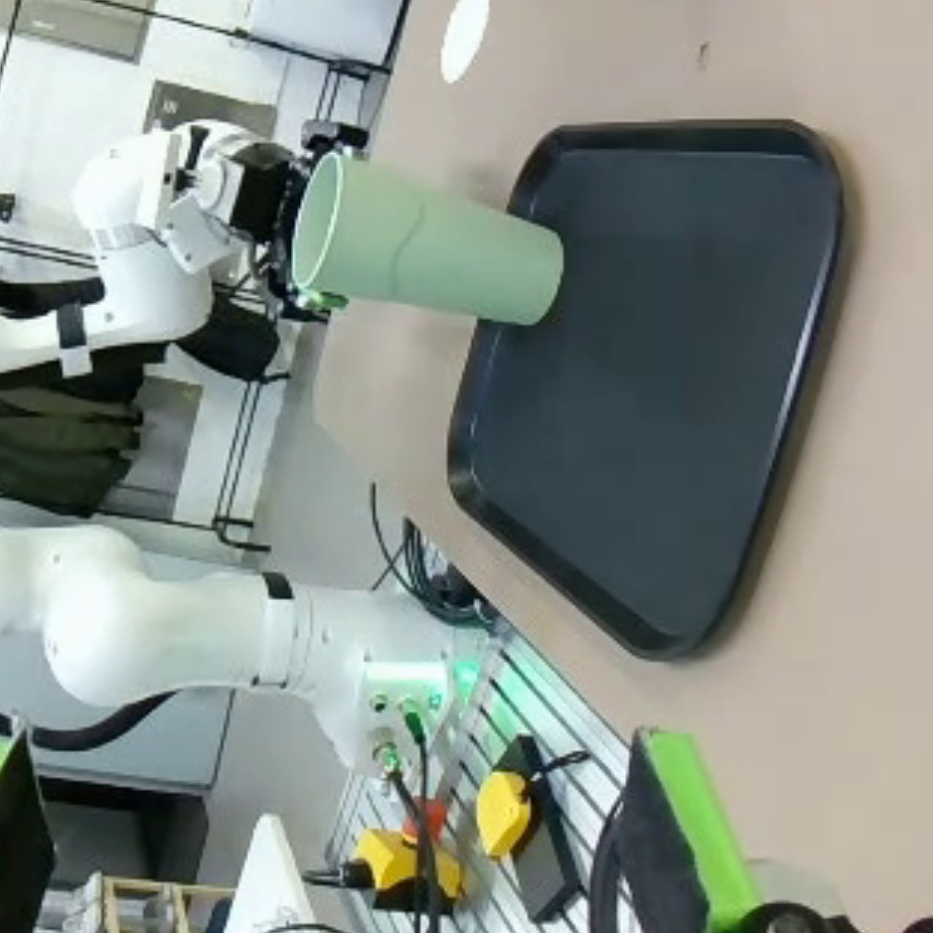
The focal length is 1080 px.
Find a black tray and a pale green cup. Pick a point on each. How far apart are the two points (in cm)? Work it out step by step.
Black tray: pixel (621, 424), depth ≈ 57.7 cm
Pale green cup: pixel (377, 236), depth ≈ 62.2 cm
Gap across the image ≈ 17.2 cm
Depth gap = 62.2 - 57.7 = 4.5 cm
Distance = √(gap across the image² + depth gap²) = √(17.2² + 4.5²) = 17.8 cm
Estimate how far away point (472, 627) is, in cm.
99.7
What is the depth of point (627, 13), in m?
0.64
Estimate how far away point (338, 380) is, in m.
1.09
